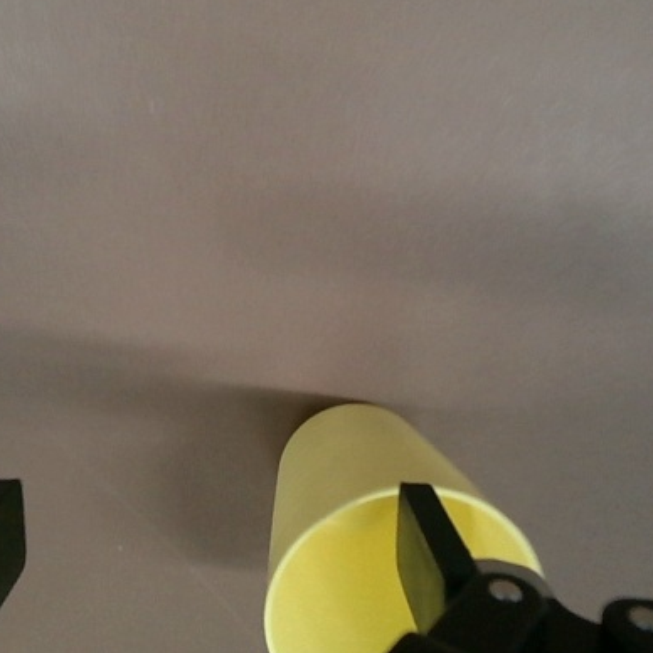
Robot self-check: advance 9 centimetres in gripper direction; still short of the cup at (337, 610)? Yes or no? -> No.
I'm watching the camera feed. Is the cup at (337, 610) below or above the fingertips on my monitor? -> Below.
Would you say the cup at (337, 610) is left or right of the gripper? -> right
